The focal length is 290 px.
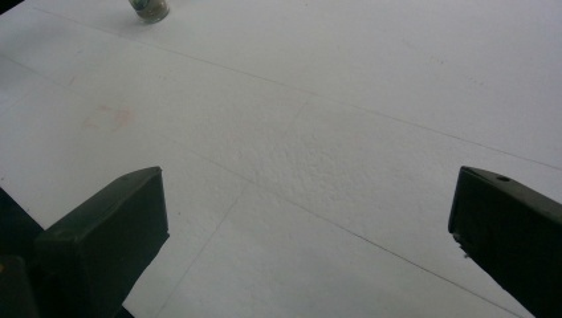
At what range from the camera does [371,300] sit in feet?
0.511

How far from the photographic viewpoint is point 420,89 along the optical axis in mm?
225

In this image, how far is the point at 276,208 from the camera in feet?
0.639

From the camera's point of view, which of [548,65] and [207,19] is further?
[207,19]

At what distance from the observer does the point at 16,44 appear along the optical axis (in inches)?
15.21

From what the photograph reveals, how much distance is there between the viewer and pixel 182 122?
25.4 centimetres

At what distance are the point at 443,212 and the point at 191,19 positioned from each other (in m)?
0.334

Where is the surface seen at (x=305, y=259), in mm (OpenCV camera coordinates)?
(15, 61, 174)

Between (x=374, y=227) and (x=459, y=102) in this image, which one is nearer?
(x=374, y=227)

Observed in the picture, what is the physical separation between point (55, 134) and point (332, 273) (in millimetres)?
287

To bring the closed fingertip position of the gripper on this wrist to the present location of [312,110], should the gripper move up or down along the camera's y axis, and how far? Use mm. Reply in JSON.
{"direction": "up", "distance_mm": 45}

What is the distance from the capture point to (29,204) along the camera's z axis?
0.774 ft

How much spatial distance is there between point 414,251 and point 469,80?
0.145m

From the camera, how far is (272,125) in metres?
0.234

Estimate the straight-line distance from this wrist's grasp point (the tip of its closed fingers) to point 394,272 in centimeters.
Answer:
9.3

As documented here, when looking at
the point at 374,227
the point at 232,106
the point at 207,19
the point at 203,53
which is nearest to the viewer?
the point at 374,227

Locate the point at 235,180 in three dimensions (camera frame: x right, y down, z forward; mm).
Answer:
(-33, 16, 212)

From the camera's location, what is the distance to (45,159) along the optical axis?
0.261 metres

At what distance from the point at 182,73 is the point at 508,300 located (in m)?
0.304

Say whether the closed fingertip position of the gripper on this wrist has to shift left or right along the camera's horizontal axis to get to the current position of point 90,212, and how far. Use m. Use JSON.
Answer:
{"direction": "left", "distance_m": 0.052}

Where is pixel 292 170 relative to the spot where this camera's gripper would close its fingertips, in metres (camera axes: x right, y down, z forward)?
(0.000, 0.002, 0.096)

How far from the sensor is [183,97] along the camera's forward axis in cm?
27.1

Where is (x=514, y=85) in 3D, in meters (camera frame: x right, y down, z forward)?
(0.173, -0.054, 0.211)

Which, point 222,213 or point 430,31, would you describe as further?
point 430,31

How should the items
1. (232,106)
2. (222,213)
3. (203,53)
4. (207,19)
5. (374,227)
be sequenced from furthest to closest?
(207,19) > (203,53) > (232,106) > (222,213) > (374,227)

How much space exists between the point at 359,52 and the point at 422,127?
0.315 feet

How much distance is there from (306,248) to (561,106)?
0.649 ft
